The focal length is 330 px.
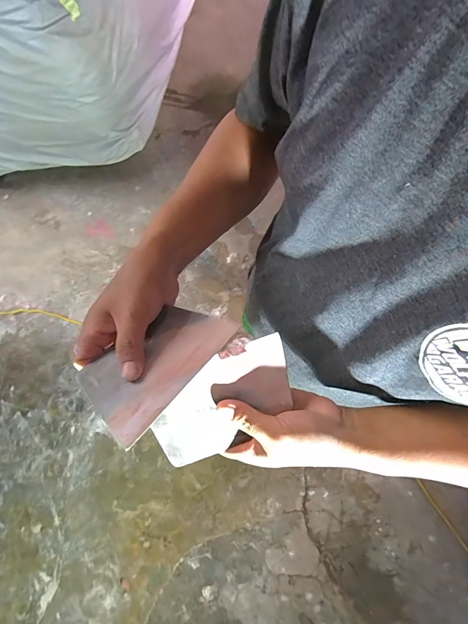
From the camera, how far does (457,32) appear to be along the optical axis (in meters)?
0.17

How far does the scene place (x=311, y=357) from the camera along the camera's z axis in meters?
0.36

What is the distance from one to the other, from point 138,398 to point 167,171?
1714mm

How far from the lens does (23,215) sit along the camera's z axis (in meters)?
1.71

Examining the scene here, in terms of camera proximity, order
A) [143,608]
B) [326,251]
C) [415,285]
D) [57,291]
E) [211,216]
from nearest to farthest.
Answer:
[415,285], [326,251], [211,216], [143,608], [57,291]

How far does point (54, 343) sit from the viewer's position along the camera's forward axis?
4.894 feet

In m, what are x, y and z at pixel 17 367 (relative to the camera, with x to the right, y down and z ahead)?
(-1.008, 0.260, 1.485)

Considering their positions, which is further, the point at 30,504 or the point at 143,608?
the point at 30,504

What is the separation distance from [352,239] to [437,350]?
10.6 centimetres

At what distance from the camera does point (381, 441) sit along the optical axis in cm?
30.1

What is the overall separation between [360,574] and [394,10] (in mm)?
1598

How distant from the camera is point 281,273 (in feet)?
1.20

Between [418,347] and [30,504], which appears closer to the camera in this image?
[418,347]

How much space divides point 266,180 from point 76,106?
1236 mm

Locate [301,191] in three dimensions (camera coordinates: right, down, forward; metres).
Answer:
(0.057, -0.102, 0.282)

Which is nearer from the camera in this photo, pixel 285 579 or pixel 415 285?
pixel 415 285

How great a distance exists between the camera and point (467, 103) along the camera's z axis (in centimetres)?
17.3

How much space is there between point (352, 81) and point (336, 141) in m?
0.03

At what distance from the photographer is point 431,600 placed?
1.17 metres

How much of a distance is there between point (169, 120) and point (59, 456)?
5.676 ft

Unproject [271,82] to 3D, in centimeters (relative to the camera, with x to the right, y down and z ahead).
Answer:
(3.6, -21.9, 32.4)

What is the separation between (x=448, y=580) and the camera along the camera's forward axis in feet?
3.91

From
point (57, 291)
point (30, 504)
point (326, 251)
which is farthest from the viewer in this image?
point (57, 291)
